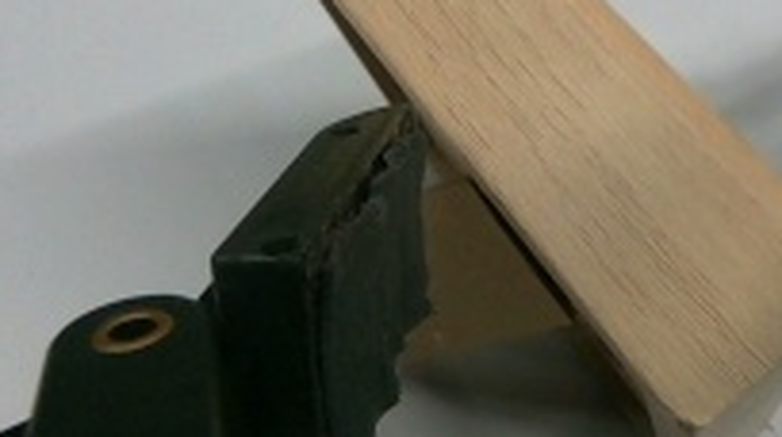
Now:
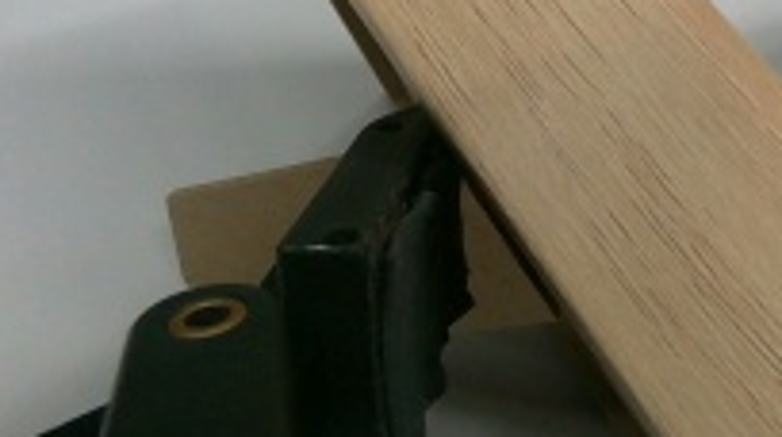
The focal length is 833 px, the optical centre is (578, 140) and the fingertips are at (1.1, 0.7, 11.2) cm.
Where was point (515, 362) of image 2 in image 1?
[538, 370]
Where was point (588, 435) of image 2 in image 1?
[607, 431]
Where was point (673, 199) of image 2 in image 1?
[639, 207]
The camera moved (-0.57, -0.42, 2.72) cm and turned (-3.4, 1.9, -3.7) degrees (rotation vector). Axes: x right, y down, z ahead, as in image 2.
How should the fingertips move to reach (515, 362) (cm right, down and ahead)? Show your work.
Same point in image 1: (538, 370)
Lens distortion: small
With the camera's turn undone = (538, 370) rotated by (3.4, -1.9, 3.7) degrees = (498, 314)
Shift in y = 314 - 362 = -48 px
Pixels from centre = 314 - 140 = 174 px
Depth = (focal length * move down - pixels from centre * move ahead) / shift = (833 * (-0.42) - 174 * 2.72) / (-48) = (-349.86 - 473.28) / (-48) = -823.14 / (-48) = 17.1 cm
Right of the camera = (x - centre x) * depth / focal length = (515 - 578) * 17.1 / 833 = -1.3 cm
Down from the camera = (y - centre y) * depth / focal length = (362 - 140) * 17.1 / 833 = 4.6 cm
From the fingertips = (right, down, depth) - fingertips = (-1.3, 4.6, 17.1) - (1.1, 0.7, 11.2) = (-2.4, 3.9, 5.9) cm
Between the fingers? no
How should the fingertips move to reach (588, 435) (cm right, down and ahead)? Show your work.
Same point in image 1: (607, 431)
Lens distortion: small
With the camera's turn undone = (607, 431) rotated by (3.4, -1.9, 3.7) degrees = (562, 377)
Shift in y = 377 - 435 = -58 px
Pixels from centre = 377 - 140 = 237 px
Depth = (focal length * move down - pixels from centre * move ahead) / shift = (833 * (-0.42) - 237 * 2.72) / (-58) = (-349.86 - 644.64) / (-58) = -994.5 / (-58) = 17.1 cm
Right of the camera = (x - centre x) * depth / focal length = (588 - 578) * 17.1 / 833 = 0.2 cm
Down from the camera = (y - centre y) * depth / focal length = (435 - 140) * 17.1 / 833 = 6.1 cm
From the fingertips = (right, down, depth) - fingertips = (0.2, 6.1, 17.1) - (1.1, 0.7, 11.2) = (-0.9, 5.4, 5.9) cm
Between the fingers? no
